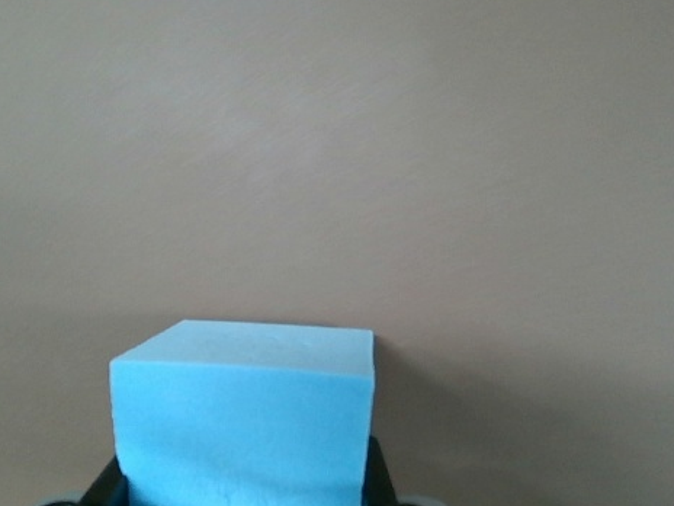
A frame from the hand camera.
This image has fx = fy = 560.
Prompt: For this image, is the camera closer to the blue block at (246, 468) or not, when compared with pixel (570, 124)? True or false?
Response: True.

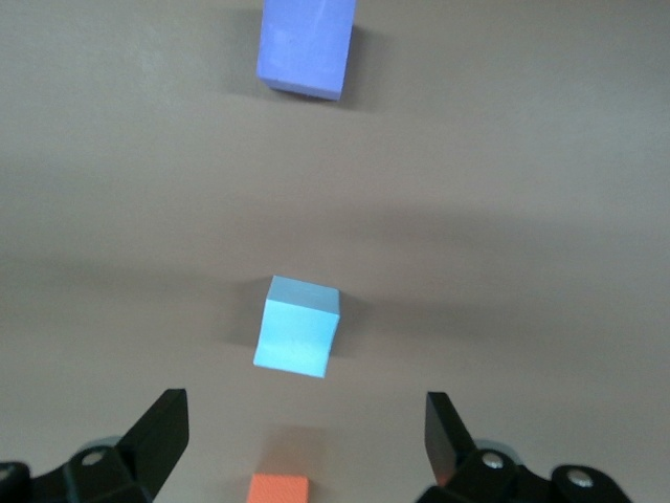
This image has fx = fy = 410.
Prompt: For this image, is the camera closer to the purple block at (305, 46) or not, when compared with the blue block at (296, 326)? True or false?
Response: True.

